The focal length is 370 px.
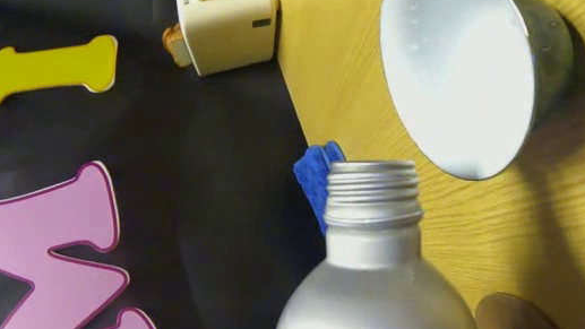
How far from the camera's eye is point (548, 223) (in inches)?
5.33

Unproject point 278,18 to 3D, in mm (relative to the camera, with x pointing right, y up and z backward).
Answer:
(-35, 282, -578)

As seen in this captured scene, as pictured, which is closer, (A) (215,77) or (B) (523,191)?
(B) (523,191)

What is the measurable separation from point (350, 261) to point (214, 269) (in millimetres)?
472

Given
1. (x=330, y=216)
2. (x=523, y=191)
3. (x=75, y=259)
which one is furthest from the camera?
(x=75, y=259)

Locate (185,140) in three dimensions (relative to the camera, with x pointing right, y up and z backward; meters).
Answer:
(-0.185, 0.047, -0.599)

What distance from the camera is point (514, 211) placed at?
159 millimetres

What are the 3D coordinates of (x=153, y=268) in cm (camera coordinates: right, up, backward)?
(-21.8, -16.9, -50.0)

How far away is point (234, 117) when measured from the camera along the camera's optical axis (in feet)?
2.066

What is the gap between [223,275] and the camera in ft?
1.692

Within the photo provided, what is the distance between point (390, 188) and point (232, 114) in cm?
56.6

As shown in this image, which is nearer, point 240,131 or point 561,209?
point 561,209

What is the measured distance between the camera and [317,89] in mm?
476

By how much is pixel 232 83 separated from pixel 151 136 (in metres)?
0.182

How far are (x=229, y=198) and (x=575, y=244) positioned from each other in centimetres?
50.3

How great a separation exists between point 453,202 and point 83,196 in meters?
0.540

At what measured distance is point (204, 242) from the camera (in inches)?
20.94

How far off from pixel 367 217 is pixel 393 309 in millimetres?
27

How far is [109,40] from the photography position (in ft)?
1.994

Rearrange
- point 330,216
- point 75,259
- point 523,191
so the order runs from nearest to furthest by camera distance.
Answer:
1. point 330,216
2. point 523,191
3. point 75,259

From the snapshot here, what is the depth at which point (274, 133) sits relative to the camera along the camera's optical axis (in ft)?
2.056

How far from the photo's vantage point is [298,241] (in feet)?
1.825

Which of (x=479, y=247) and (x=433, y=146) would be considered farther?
(x=479, y=247)
